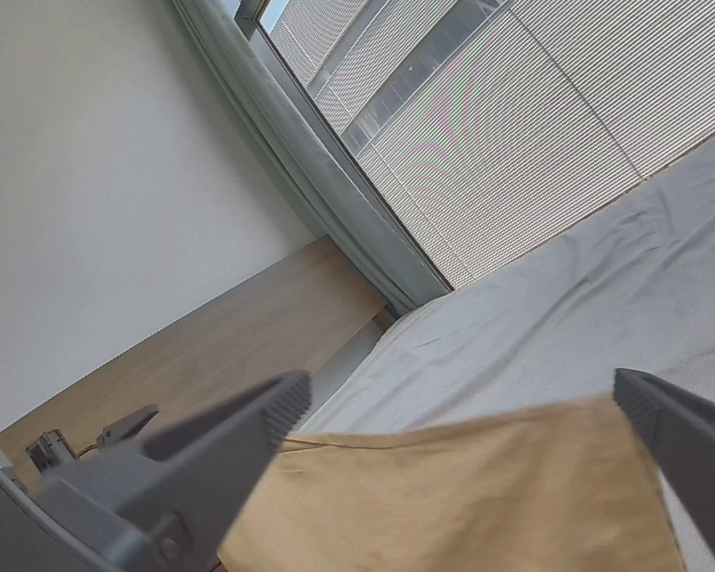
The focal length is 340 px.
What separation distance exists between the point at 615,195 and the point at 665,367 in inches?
31.00

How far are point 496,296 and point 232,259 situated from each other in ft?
3.176

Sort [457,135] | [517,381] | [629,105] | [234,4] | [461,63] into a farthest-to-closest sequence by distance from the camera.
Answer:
[234,4] > [457,135] > [461,63] > [629,105] > [517,381]

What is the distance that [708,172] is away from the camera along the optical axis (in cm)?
40.0

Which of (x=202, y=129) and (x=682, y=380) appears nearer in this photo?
(x=682, y=380)

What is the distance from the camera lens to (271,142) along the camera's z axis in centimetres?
138.9

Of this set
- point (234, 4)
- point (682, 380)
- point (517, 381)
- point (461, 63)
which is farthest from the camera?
point (234, 4)

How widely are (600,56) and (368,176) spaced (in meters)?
0.991

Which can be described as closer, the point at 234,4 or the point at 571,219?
the point at 571,219

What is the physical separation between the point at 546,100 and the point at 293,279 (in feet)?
3.537

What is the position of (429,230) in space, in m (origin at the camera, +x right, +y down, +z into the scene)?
(0.271, -0.209, 1.295)

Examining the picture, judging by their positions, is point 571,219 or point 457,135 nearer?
point 571,219

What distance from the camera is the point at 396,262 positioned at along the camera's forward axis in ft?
4.343

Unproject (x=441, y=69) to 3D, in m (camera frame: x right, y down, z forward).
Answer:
(0.253, -0.718, 0.975)

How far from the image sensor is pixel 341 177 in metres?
1.292

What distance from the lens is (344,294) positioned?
1.408 m

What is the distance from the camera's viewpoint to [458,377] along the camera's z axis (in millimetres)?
626

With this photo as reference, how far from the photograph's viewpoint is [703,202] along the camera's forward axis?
0.361m

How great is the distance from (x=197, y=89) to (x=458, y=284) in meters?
1.522

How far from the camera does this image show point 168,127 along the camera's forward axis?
4.475 ft

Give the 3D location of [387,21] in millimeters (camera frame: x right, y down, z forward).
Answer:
(56, -942, 1018)

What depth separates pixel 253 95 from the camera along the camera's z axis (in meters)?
1.330

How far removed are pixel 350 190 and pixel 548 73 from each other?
2.686ft
